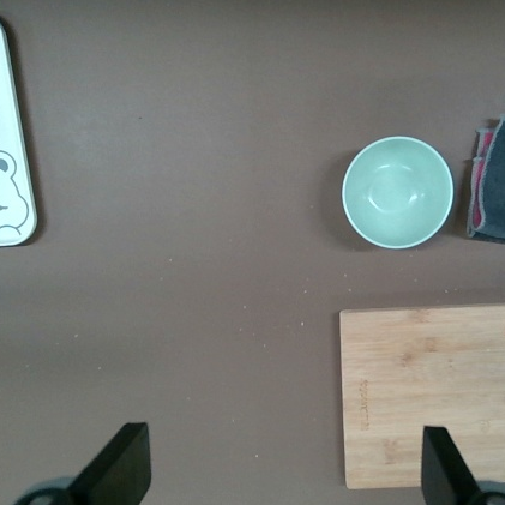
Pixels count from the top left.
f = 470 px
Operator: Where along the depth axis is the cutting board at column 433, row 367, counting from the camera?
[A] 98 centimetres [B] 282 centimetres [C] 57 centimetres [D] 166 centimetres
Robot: C
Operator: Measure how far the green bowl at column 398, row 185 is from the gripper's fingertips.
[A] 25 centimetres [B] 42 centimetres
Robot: B
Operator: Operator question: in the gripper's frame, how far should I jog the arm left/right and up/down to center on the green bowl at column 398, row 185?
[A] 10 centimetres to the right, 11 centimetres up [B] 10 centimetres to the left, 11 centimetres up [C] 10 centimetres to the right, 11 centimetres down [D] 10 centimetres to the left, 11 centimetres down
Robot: A
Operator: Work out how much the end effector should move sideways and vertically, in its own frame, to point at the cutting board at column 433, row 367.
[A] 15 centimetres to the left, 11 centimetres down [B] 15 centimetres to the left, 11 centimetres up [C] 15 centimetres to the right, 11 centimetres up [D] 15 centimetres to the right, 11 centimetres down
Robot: D
